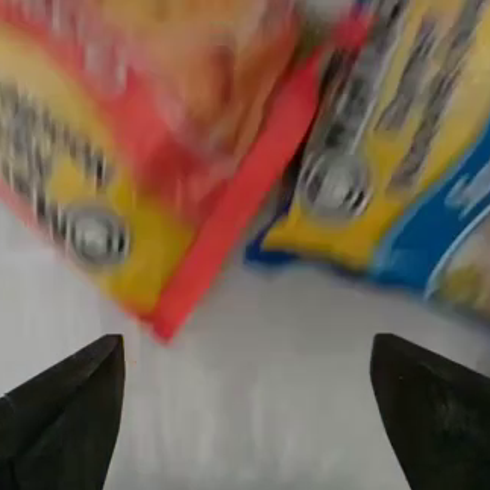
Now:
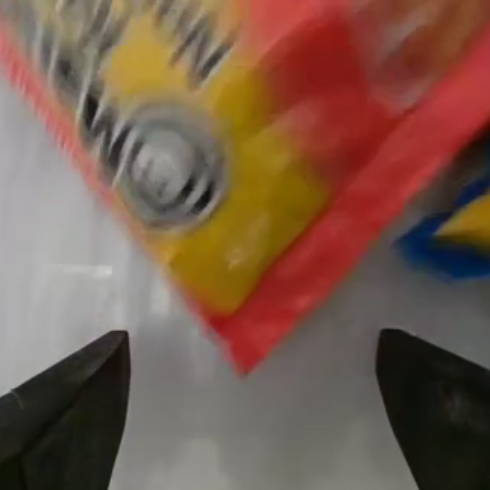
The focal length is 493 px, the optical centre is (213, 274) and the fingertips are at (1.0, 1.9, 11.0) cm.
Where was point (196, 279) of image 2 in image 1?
[126, 294]
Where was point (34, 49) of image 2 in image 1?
out of view
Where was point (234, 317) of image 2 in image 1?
[154, 312]
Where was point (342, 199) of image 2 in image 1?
[203, 232]
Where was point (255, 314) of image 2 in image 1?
[166, 307]
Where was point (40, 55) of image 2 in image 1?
[2, 174]
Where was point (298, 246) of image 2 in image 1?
[183, 263]
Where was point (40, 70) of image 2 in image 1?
[3, 181]
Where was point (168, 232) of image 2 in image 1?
[102, 267]
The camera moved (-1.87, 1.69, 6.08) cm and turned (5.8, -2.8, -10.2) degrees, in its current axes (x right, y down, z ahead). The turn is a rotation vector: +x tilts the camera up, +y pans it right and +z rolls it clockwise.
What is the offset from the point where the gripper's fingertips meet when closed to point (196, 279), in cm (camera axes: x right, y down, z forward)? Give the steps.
Same point in image 1: (126, 294)
Lens distortion: small
Without the rotation = (126, 294) rotated by (-5.8, 2.8, 10.2) degrees = (143, 330)
Disparity in x = 143 - 196 = -53 px
Pixels from centre = 143 - 213 = -70 px
Depth = (focal length · move right - pixels from centre · move ahead) / disparity = (493 · (-1.87) - (-70) · 6.08) / (-53) = (-921.91 - (-425.6)) / (-53) = -496.31 / (-53) = 9.4 cm
Right of the camera = (x - centre x) · depth / focal length = (196 - 213) · 9.4 / 493 = -0.3 cm
Down from the camera = (y - centre y) · depth / focal length = (279 - 274) · 9.4 / 493 = 0.1 cm
Offset = (right, down, depth) - fingertips = (-0.3, 0.1, 9.4) - (1.0, 1.9, 11.0) = (-1.3, -1.8, -1.6) cm
Would closing now pinch that exact spot? no
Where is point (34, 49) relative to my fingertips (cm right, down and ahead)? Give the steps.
Same point in image 1: out of view, so can't triangulate
Depth by eye ≈ 9.3 cm
Right of the camera = (x - centre x) · depth / focal length = (34 - 213) · 9.3 / 493 = -3.4 cm
Down from the camera = (y - centre y) · depth / focal length = (49 - 274) · 9.3 / 493 = -4.2 cm
Offset = (right, down, depth) - fingertips = (-3.4, -4.2, 9.3) - (1.0, 1.9, 11.0) = (-4.4, -6.1, -1.7) cm
Would closing now pinch that exact spot? no
